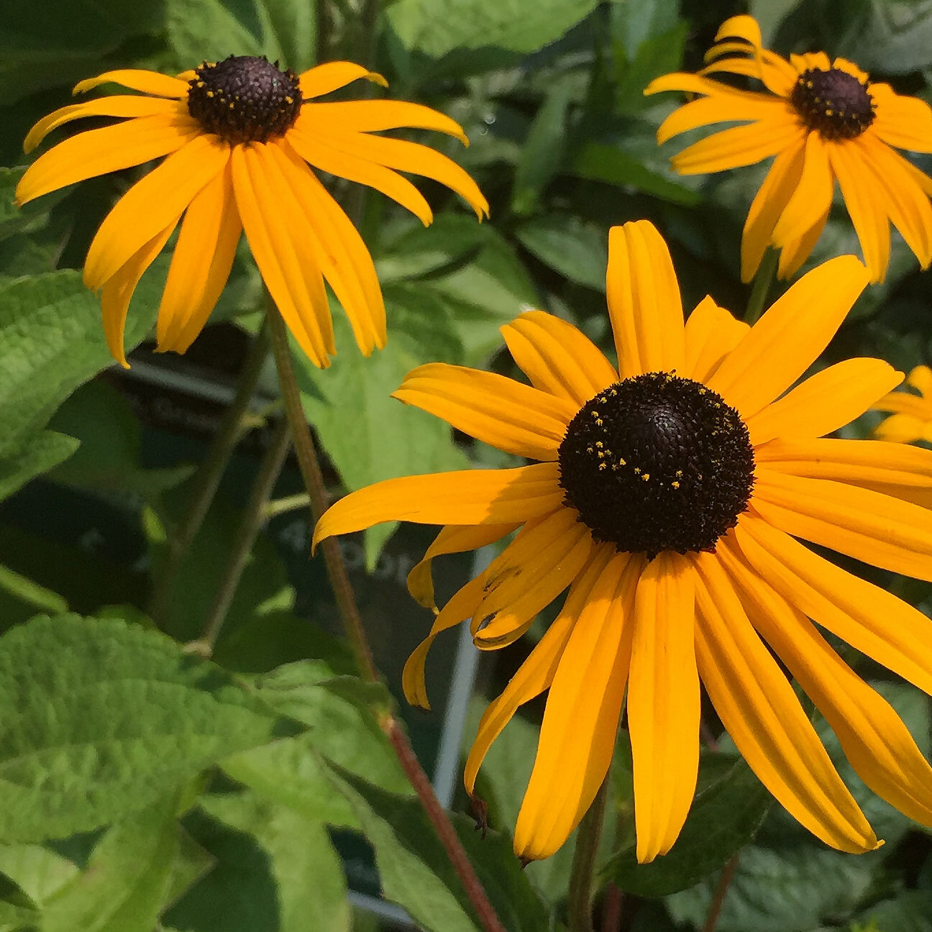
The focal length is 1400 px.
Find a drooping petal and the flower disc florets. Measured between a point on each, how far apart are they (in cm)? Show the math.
Drooping petal: pixel (664, 702), depth ~ 12.4 cm
Flower disc florets: pixel (657, 464), depth ~ 13.0 cm
Gap across the image ~ 2.1 cm
Depth gap = 13.0 - 12.4 = 0.6 cm
Total distance = sqrt(gap across the image**2 + depth gap**2) = sqrt(2.1**2 + 0.6**2) = 2.2 cm
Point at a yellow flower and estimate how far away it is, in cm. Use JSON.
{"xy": [698, 550], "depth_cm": 13.3}
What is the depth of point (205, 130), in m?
0.154
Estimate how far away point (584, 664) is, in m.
0.128
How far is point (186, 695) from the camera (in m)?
0.151
